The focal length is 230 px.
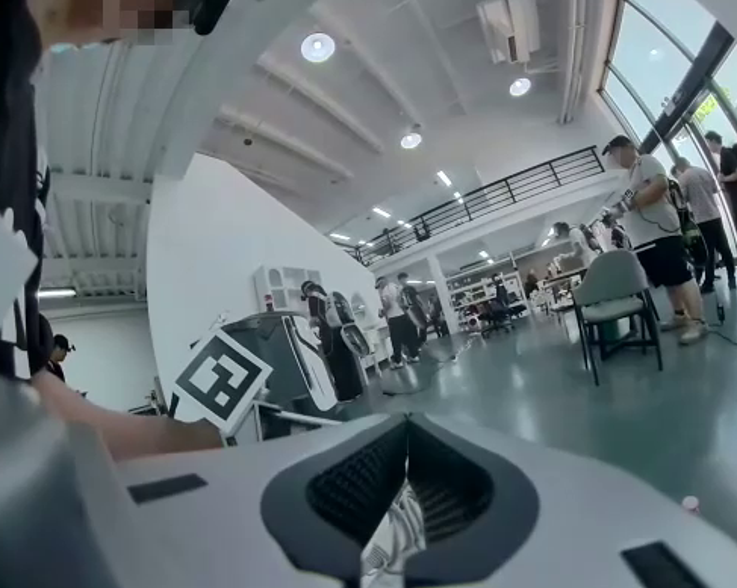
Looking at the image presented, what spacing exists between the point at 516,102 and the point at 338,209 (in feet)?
21.61

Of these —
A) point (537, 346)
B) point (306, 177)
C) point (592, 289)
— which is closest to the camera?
point (592, 289)

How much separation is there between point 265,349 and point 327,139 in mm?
6612

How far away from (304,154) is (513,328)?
6.92 meters

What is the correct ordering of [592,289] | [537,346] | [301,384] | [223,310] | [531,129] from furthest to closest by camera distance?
[531,129], [223,310], [537,346], [301,384], [592,289]

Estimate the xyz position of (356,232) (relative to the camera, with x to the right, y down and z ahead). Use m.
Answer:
(-0.500, -2.394, 8.798)

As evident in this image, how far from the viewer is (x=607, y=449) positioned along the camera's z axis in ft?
1.60

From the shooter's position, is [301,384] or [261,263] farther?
[261,263]

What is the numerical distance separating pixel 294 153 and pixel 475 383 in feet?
23.30

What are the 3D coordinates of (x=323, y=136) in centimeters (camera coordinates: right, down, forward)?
(-141.7, -442.0, 587.0)

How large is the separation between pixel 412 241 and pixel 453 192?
7.405ft

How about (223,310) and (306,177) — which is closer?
(223,310)

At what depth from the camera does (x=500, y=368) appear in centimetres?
201.1

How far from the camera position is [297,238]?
3752 millimetres

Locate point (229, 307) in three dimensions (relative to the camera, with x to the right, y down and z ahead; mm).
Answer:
(-1636, 146, 2563)

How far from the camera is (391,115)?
5.47 m

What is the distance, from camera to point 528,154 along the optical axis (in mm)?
4546

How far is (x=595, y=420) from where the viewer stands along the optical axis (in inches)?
26.47

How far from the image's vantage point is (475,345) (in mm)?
3473

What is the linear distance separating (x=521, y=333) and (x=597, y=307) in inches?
92.95

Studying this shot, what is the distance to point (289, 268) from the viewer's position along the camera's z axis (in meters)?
3.18

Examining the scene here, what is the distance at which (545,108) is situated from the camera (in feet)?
12.96
